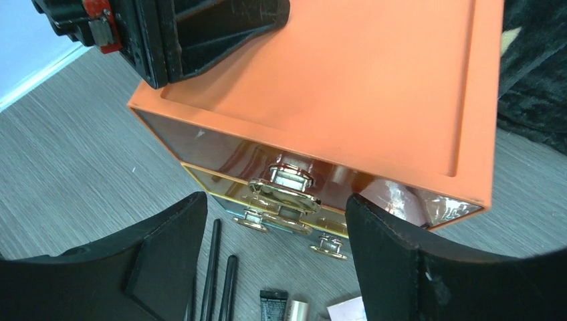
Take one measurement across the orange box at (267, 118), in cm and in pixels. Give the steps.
True size ≈ 16.1 cm
Endpoints: (140, 118), (495, 118)
Apparent size = 495 - 140 = 355 px
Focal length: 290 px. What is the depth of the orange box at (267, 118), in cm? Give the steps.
Depth = focal length · true size / apparent size = 290 · 16.1 / 355 = 13.2 cm
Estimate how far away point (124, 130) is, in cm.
38.5
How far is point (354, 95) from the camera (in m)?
0.134
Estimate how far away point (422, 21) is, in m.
0.151
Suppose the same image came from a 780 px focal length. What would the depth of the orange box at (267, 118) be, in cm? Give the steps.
Depth = focal length · true size / apparent size = 780 · 16.1 / 355 = 35.4 cm
